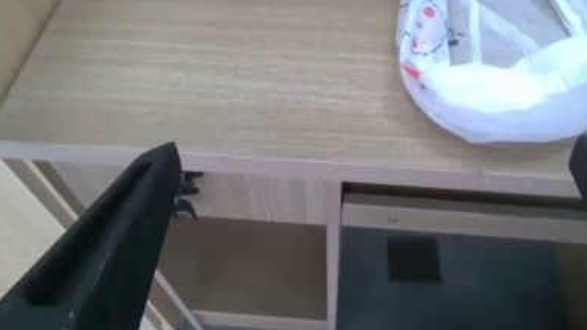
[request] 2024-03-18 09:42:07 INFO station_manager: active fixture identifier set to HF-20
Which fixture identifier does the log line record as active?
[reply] The log line records HF-20 as the active fixture identifier.
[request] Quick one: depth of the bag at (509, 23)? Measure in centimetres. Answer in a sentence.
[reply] Seen from the camera, the bag at (509, 23) lies at a depth of 51.2 cm.
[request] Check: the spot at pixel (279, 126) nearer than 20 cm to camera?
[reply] No
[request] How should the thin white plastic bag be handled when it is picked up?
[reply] The bag should be gripped gently by its gathered material and lifted slowly so that the thin plastic does not tear.
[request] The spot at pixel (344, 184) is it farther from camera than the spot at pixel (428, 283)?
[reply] No
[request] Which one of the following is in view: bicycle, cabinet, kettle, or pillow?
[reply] Cabinet.
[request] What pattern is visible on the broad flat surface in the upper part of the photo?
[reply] The surface displays a light wood-grain pattern of fine streaks.
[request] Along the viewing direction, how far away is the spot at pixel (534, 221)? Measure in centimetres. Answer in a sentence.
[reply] The range from the camera to the spot at pixel (534, 221) is 50.4 cm.
